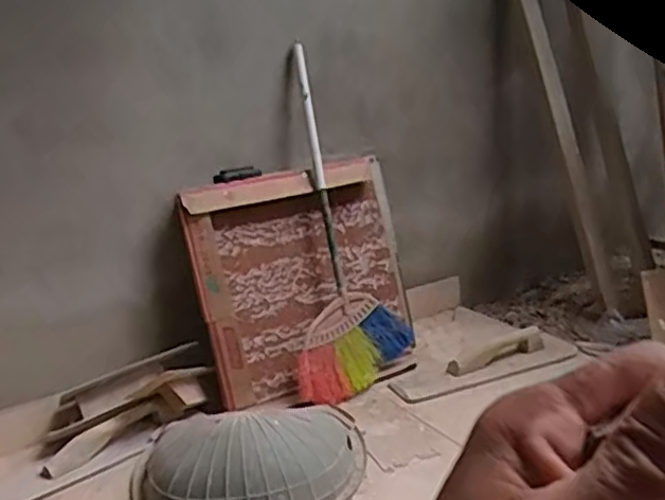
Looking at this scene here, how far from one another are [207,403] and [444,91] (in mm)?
1217

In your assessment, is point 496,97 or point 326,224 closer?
point 326,224

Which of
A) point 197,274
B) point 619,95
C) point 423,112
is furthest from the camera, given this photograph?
point 619,95

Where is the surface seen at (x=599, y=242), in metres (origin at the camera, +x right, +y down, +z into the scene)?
(0.759, -0.023, 1.976)

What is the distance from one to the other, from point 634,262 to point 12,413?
1636 millimetres

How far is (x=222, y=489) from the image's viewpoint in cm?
114.9

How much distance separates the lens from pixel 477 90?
7.202 ft

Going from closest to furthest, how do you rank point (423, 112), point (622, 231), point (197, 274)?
point (197, 274) → point (622, 231) → point (423, 112)

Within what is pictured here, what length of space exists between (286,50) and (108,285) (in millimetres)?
748

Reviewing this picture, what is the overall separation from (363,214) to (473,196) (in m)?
0.635

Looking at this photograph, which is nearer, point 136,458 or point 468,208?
point 136,458

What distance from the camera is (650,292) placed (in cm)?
165.6

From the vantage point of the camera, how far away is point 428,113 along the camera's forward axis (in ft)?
7.134

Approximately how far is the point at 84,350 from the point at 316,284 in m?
0.542

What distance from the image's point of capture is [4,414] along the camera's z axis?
1.473 metres

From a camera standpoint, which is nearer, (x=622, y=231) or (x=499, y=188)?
(x=622, y=231)

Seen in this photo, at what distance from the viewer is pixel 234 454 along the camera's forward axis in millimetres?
1167

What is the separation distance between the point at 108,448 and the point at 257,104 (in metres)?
0.875

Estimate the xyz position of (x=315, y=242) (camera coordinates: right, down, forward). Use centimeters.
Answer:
(-4.3, -1.9, 170.9)

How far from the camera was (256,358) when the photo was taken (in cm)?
155.3

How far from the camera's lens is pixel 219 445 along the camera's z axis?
1.176 metres

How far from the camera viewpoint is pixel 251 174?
1.683 m

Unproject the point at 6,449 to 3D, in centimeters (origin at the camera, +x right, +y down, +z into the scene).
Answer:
(-69.1, 42.4, 147.7)
